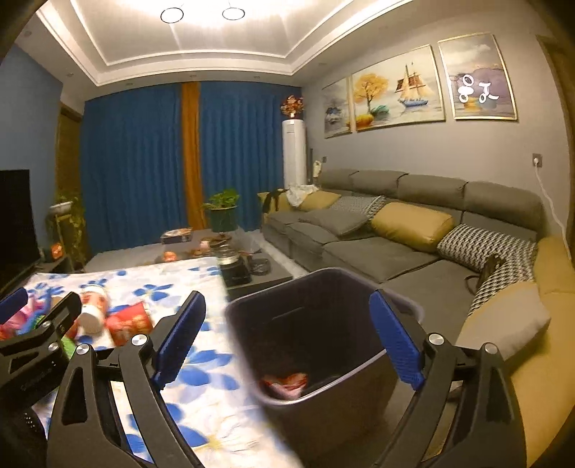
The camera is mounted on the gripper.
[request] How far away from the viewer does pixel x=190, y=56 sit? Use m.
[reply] approx. 2.06 m
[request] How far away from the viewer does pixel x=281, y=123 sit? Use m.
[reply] approx. 3.35 m
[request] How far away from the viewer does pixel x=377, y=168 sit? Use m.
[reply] approx. 2.23 m
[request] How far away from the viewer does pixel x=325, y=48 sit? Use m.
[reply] approx. 1.95 m
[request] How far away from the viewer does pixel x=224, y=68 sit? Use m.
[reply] approx. 2.39 m
